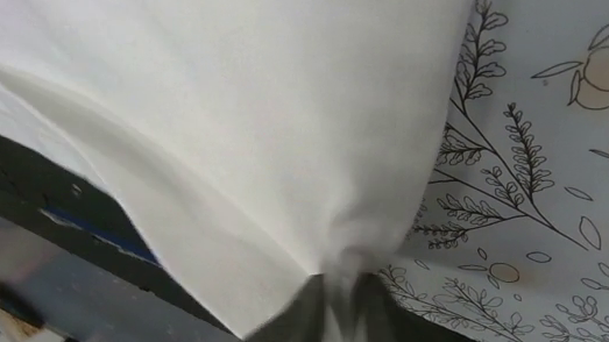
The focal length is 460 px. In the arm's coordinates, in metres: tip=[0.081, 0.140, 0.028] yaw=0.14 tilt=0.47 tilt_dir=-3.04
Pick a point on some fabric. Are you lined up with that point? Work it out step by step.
Fabric: at (249, 92)
Going straight down, the gripper lands at: (345, 284)
Gap right in the image ≈ -0.038 m
Gap up in the image ≈ 0.053 m
Image right, in the arm's axes = (cos(yaw), sin(yaw)) = (cos(0.14), sin(0.14)) = (0.990, 0.140)
Image up, in the arm's axes = (-sin(yaw), cos(yaw)) = (-0.140, 0.990)
Move = gap right · image right + gap up · image up = -0.038 · (0.990, 0.140) + 0.053 · (-0.140, 0.990) = (-0.045, 0.047) m
Goal = tip + move = (0.081, 0.140) + (-0.045, 0.047) = (0.036, 0.187) m
Length of the move = √((-0.045)² + 0.047²) = 0.065 m
Lined up (within 0.02 m)? 0.065 ≥ 0.02, so no
